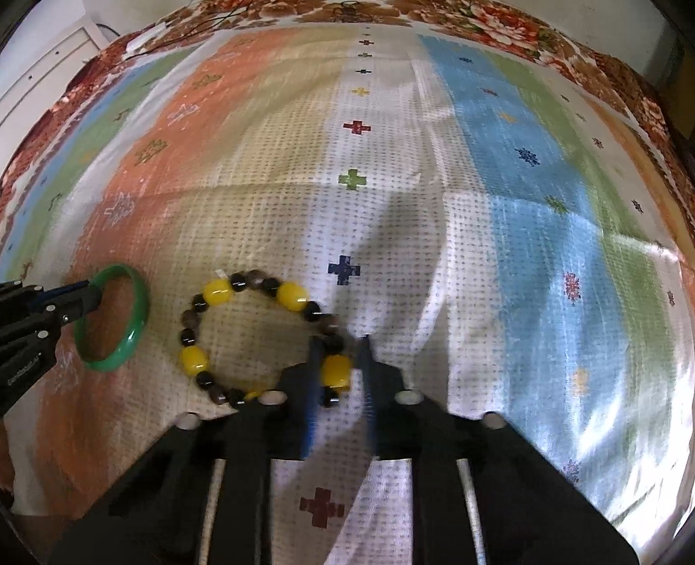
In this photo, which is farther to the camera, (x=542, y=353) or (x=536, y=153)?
(x=536, y=153)

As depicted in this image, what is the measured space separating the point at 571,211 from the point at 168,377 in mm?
281

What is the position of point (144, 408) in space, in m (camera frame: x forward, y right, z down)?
(0.105, -0.107, 0.067)

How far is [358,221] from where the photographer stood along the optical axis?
0.14 meters

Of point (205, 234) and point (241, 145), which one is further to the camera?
point (241, 145)

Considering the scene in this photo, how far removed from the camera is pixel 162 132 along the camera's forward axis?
0.20 meters

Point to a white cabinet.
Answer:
(35, 71)

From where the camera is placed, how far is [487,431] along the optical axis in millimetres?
61

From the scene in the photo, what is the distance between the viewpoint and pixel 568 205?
154 millimetres

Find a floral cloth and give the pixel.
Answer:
(503, 18)

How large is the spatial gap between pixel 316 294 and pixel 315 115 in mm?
149

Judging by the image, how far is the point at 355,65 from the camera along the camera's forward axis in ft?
0.76

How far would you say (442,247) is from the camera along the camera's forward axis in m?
0.14

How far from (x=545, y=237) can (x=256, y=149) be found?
0.20 m

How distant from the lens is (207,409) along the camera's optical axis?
108 mm

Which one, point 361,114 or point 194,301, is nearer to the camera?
point 194,301

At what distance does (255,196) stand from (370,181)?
0.07m

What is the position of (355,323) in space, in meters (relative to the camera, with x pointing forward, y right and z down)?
(0.124, 0.004, 0.018)

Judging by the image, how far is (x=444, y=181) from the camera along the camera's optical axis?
15.6cm
